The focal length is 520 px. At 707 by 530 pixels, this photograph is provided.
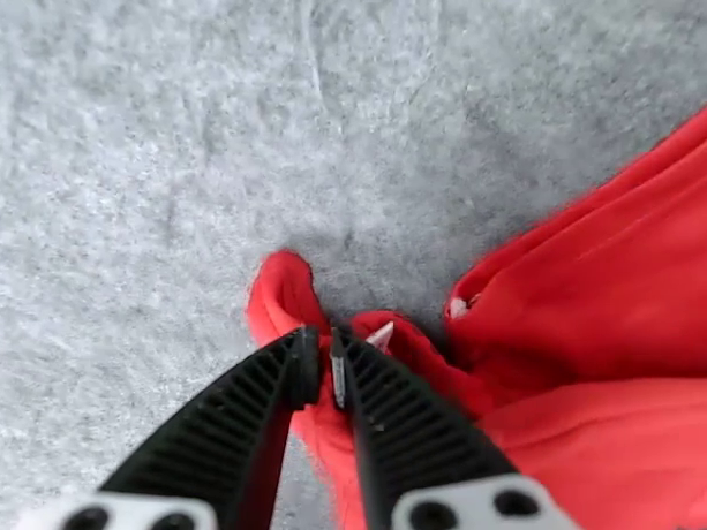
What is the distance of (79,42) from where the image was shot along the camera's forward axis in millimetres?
139

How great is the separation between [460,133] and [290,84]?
51 millimetres

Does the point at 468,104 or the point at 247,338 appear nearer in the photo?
the point at 468,104

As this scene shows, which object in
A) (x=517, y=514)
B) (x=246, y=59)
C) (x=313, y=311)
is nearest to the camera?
(x=517, y=514)

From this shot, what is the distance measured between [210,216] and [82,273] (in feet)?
0.166

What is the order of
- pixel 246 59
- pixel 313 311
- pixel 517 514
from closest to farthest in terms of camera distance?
1. pixel 517 514
2. pixel 246 59
3. pixel 313 311

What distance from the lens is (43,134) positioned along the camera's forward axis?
0.151 meters

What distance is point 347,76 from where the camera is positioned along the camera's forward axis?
0.145 m

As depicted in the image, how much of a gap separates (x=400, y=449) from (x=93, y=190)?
0.411ft

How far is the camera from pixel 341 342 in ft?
0.415

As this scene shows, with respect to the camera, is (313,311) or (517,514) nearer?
(517,514)

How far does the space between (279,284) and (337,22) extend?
7.9cm

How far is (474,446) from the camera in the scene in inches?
3.55

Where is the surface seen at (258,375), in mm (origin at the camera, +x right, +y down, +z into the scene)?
(-20, 24, 112)

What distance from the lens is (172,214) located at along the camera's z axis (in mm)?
163

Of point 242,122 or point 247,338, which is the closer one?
point 242,122

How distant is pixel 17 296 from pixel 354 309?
11.6 centimetres

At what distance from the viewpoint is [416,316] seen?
0.184m

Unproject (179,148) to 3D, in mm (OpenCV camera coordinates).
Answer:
(-52, -35, 154)

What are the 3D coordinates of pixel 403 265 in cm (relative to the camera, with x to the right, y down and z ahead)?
(1.7, 0.0, 17.5)

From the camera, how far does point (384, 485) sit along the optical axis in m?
0.083

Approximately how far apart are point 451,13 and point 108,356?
16.1cm

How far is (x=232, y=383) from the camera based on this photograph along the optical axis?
10.6 centimetres
